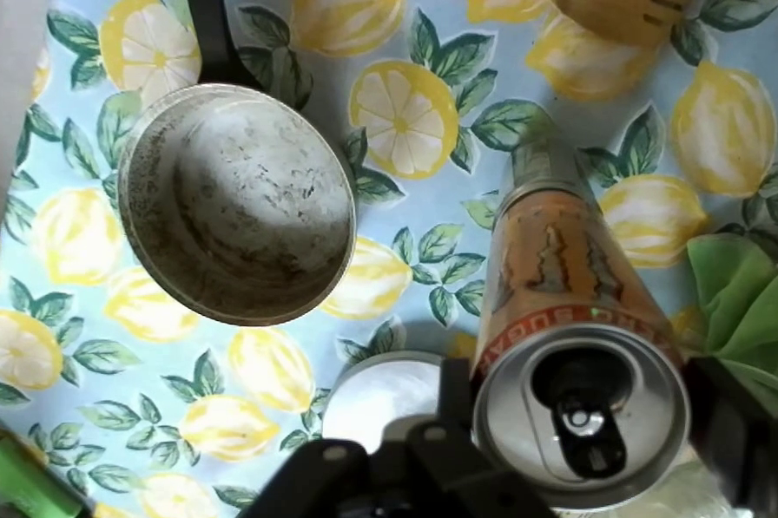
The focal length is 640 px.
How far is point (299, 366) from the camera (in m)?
0.532
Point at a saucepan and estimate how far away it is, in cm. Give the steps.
Location: (237, 208)
Endpoints: (131, 245), (302, 116)
Span in the image = √((302 - 131)² + (245 - 116)²) = 214 px
Real span ≈ 14.9 cm
Distance from the camera = focal length · real span / span in the image = 640 · 14.9 / 214 = 44.6 cm
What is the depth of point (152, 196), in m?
0.454
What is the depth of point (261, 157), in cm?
46.2
